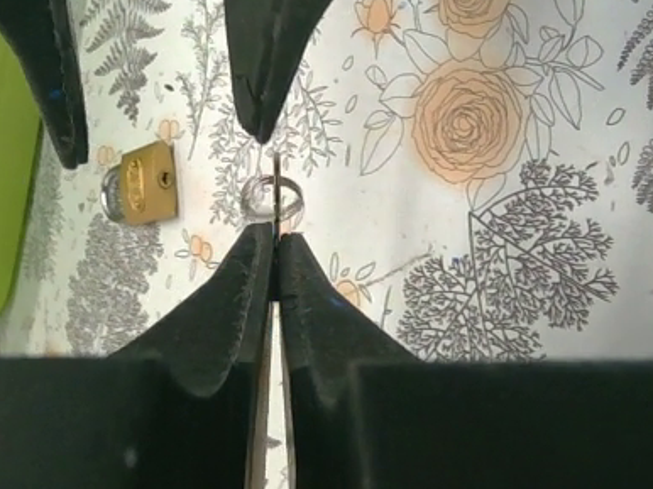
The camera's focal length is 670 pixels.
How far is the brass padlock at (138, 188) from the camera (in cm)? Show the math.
Actual size: about 3.5 cm
Opposite edges: (135, 152), (142, 222)
Apparent size = sqrt((142 - 135)^2 + (222 - 152)^2) = 70 px
Depth = focal length * actual size / apparent size = 670 * 3.5 / 70 = 33.5 cm
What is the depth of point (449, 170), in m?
0.216
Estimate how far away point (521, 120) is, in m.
0.199
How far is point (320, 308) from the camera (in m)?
0.096
